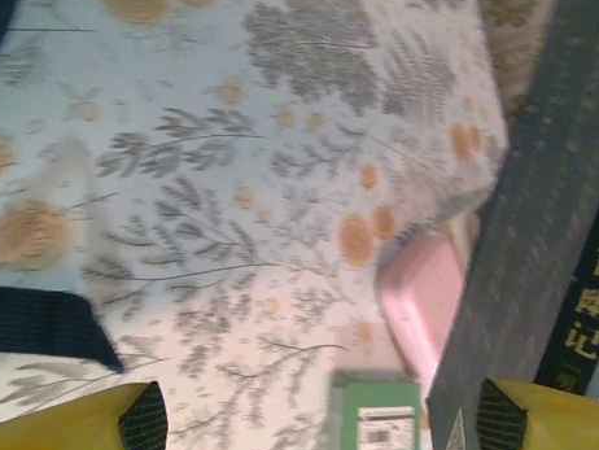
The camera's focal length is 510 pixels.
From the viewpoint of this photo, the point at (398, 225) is 0.418 metres away.
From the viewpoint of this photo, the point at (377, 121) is 0.417 metres away.
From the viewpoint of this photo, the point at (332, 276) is 0.351 metres away.
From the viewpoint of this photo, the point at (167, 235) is 0.263 metres away.
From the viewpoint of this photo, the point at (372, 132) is 0.408 metres away.
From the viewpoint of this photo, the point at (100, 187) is 0.241 metres away.
